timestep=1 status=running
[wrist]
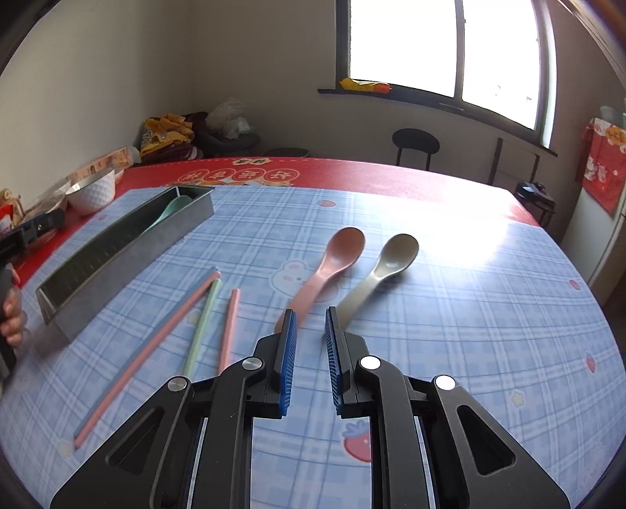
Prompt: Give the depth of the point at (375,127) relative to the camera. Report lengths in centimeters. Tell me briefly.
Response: The camera is 107.8 centimeters from the point at (375,127).

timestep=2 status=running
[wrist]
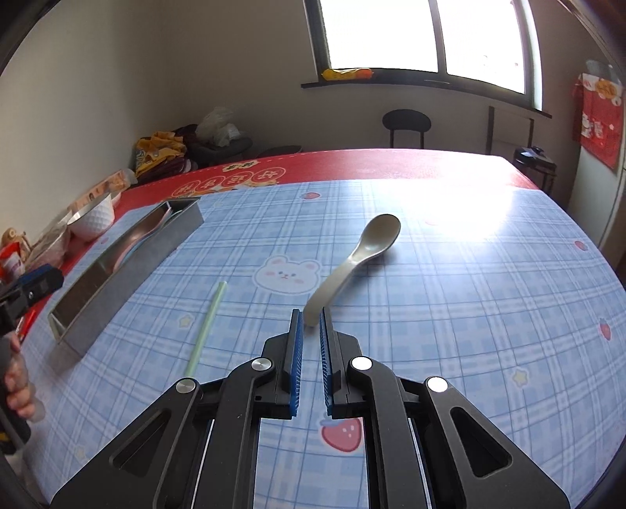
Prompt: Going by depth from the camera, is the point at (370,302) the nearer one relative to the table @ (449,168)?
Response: Yes

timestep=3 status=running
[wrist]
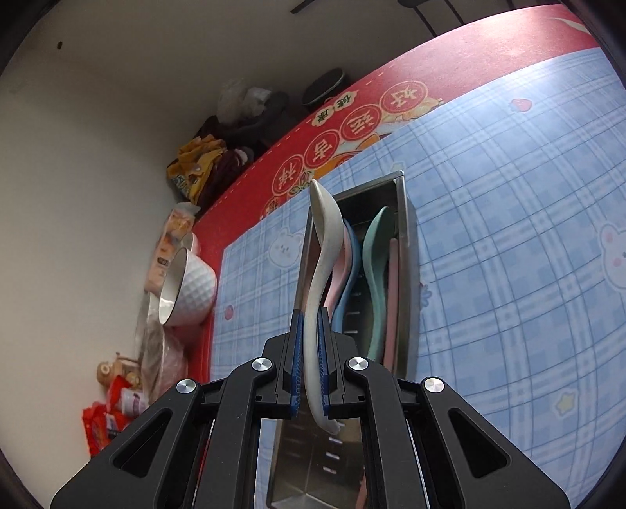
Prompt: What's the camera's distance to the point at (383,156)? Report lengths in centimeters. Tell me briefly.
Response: 23.8 centimeters or so.

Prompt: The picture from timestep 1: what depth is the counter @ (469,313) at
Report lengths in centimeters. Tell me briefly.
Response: 19.1 centimeters.

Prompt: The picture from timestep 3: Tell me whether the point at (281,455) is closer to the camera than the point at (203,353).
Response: Yes

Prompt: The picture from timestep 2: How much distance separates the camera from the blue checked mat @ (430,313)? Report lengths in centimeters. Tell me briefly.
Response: 17.3 centimeters, roughly.

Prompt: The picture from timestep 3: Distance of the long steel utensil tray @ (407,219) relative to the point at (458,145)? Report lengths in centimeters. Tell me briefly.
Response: My estimate is 11.0 centimeters.

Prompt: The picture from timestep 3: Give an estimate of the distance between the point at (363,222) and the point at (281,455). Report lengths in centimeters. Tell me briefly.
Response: Looks like 21.4 centimeters.

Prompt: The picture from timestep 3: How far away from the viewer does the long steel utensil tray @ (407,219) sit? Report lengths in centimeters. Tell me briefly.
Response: Approximately 15.0 centimeters.

